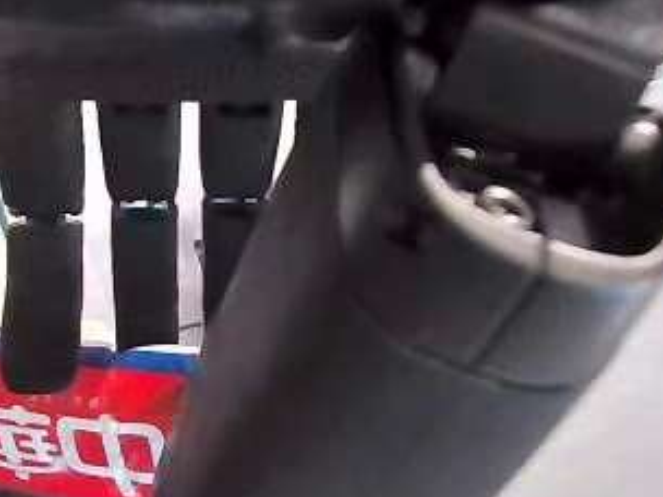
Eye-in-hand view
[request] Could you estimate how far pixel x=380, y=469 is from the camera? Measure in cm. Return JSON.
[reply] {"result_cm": 6.8}
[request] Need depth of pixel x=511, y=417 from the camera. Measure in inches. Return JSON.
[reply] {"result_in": 2.5}
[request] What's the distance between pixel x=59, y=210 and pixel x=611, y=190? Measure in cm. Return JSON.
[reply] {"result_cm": 9.9}
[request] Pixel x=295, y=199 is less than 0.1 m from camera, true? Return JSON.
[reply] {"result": true}
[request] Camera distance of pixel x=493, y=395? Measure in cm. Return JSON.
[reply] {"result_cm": 6.2}
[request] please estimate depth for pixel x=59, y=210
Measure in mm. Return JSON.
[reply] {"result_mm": 123}
